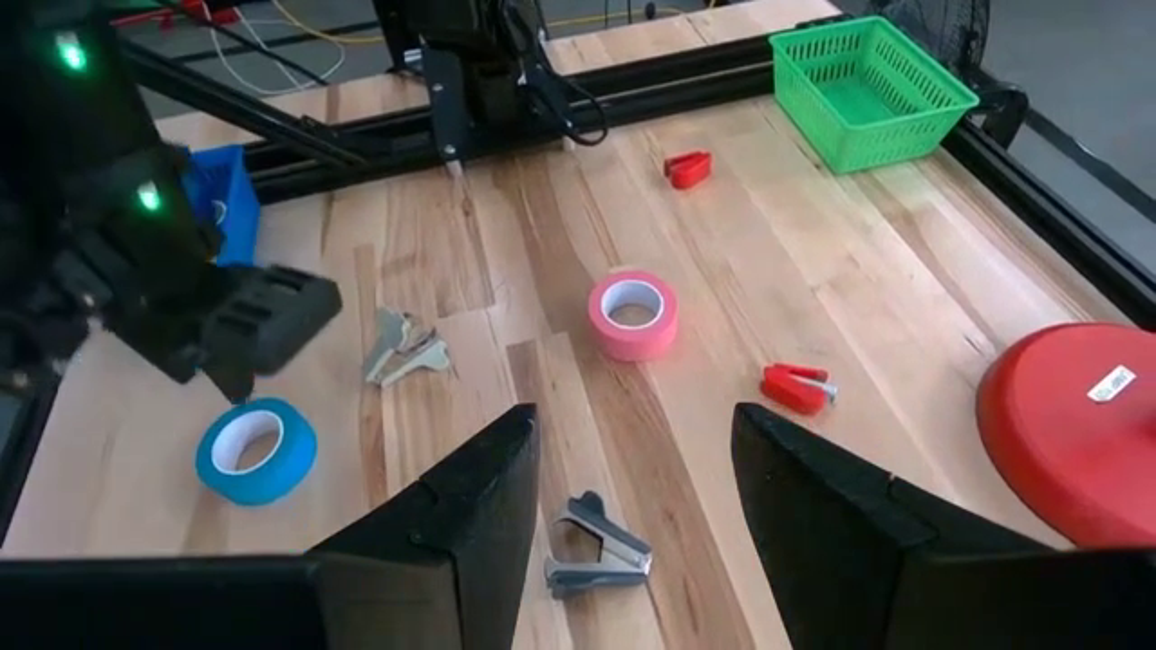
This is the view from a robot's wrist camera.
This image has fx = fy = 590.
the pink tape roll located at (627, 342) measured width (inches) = 2
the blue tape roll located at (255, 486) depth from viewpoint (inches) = 13
